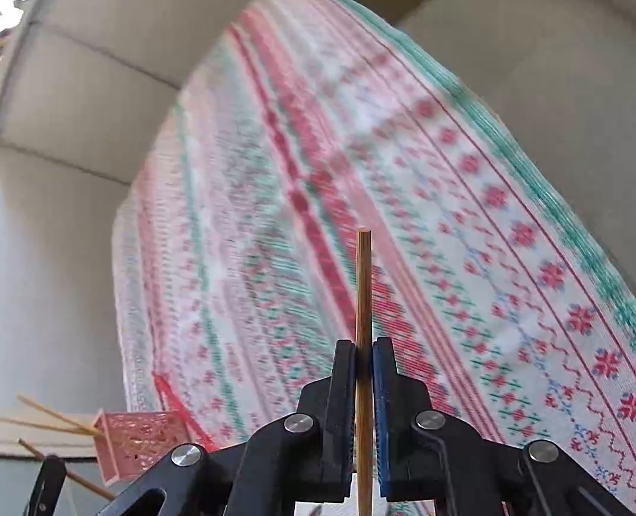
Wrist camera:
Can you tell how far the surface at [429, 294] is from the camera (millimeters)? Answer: 217 millimeters
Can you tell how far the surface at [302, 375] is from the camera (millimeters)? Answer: 273 millimeters
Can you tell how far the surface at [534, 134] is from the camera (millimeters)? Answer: 477 millimeters
